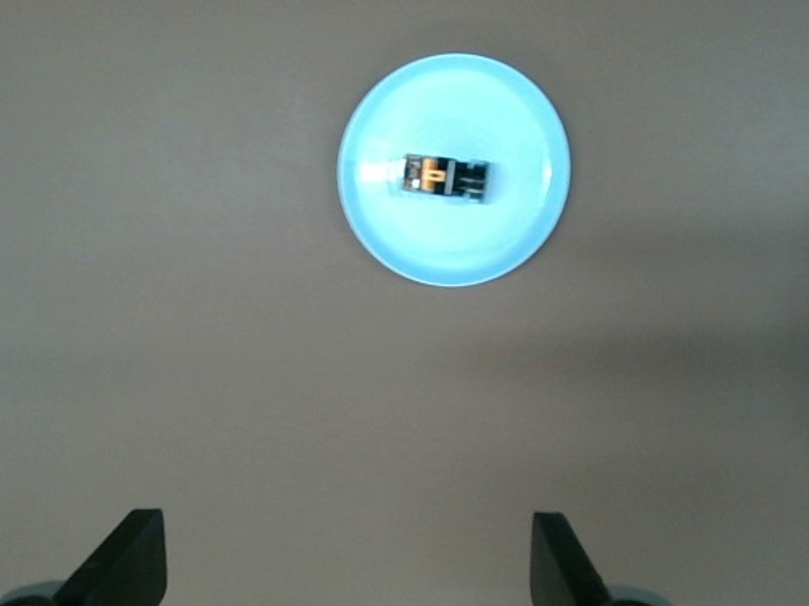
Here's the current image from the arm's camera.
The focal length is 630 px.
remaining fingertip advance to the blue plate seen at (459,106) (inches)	14.2
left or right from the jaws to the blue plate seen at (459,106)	right
